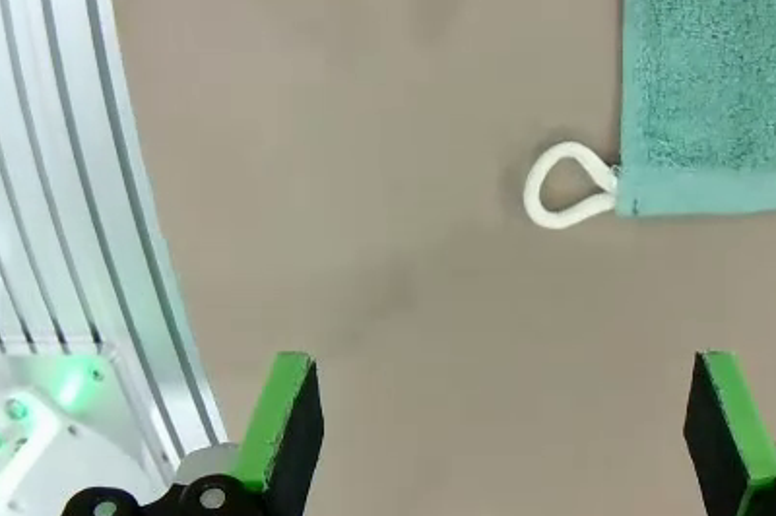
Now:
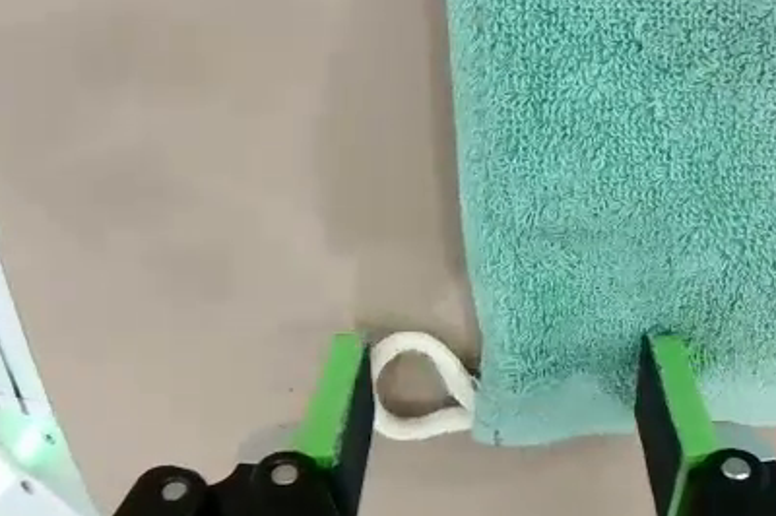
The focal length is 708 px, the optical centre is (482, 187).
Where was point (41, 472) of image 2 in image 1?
[87, 415]
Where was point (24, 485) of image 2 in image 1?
[71, 430]
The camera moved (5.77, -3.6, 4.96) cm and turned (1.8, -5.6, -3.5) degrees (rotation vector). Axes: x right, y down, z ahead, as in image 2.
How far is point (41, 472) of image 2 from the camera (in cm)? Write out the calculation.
In image 1: (87, 415)
Lens distortion: too large to triangulate
Depth by eye ≈ 36.7 cm
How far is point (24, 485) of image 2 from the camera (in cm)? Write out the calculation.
In image 1: (71, 430)
Lens distortion: too large to triangulate
Depth by eye ≈ 36.2 cm
